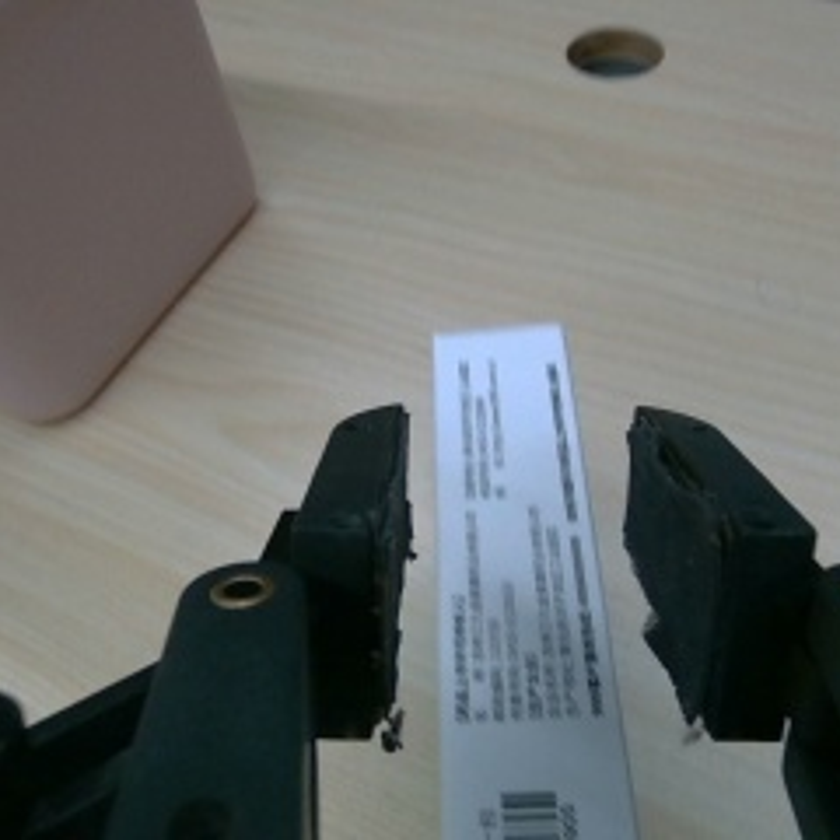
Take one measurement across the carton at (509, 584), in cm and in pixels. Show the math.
Real size ≈ 2.7 cm
Edges: (439, 586), (600, 582)
Apparent size = √((600 - 439)² + (586 - 582)²) = 161 px
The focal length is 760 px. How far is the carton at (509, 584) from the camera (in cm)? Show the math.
Distance from the camera = focal length × real size / apparent size = 760 × 2.7 / 161 = 12.7 cm
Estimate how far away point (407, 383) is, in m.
0.277
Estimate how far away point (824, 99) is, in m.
0.353
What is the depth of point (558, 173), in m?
0.338
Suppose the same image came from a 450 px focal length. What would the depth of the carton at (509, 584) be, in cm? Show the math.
Distance from the camera = focal length × real size / apparent size = 450 × 2.7 / 161 = 7.5 cm
